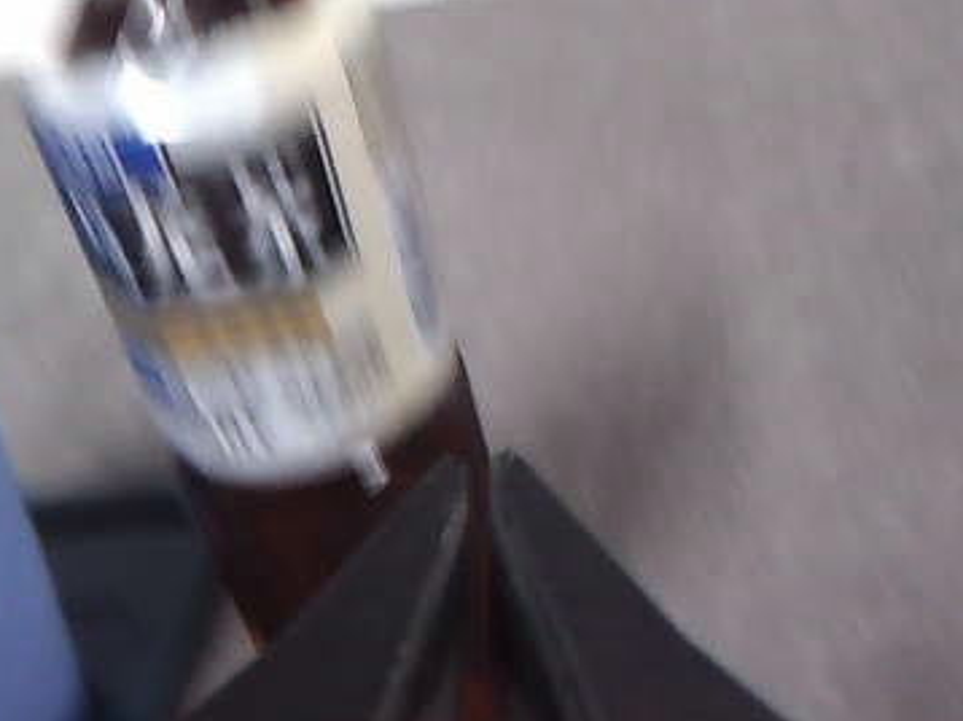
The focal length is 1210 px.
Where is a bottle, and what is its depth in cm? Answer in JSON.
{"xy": [219, 141], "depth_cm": 17.7}
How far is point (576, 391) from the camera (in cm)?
37.6
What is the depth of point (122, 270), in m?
0.189
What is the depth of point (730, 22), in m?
0.597
